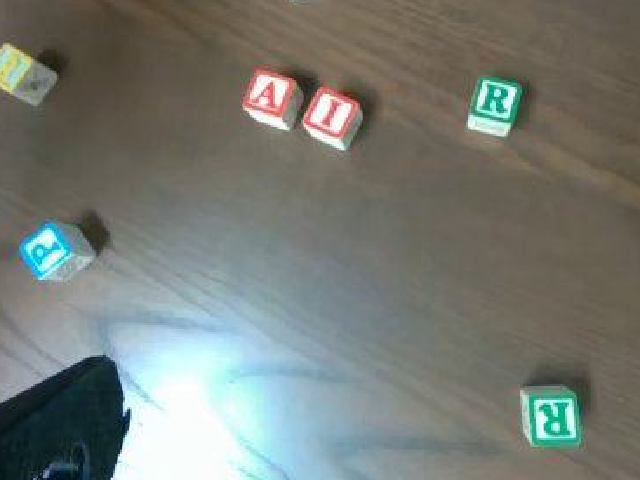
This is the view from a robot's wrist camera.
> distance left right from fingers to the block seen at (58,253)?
left 9.0 inches
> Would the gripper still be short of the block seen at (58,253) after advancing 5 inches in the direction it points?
yes
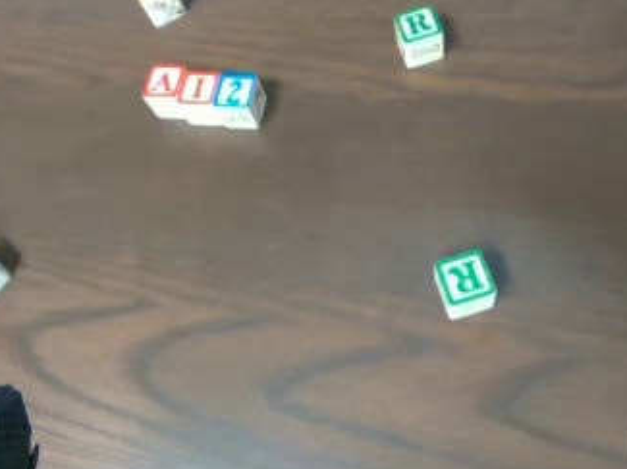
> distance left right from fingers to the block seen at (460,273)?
right 3.2 inches
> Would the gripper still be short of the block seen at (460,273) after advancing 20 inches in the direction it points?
no
